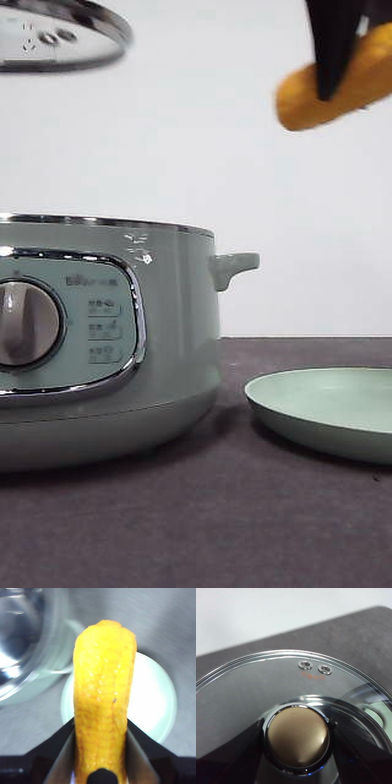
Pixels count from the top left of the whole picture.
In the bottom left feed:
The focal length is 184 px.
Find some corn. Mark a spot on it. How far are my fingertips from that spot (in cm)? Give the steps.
Where the fingertips would meet: at (99, 720), depth ~ 13.4 cm
Corn: at (104, 698), depth ~ 9.2 cm
Ahead = object depth - fingertip depth = 9.2 - 13.4 = -4.2 cm
Right of the fingertips ~ 0.2 cm
Down from the fingertips ~ -2.0 cm
Distance = sqrt(ahead**2 + right**2 + down**2) = sqrt((-4.2)**2 + 0.2**2 + (-2.0)**2) = 4.7 cm
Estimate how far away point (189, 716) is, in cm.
35.9
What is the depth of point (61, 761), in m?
0.087
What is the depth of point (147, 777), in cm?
7.9
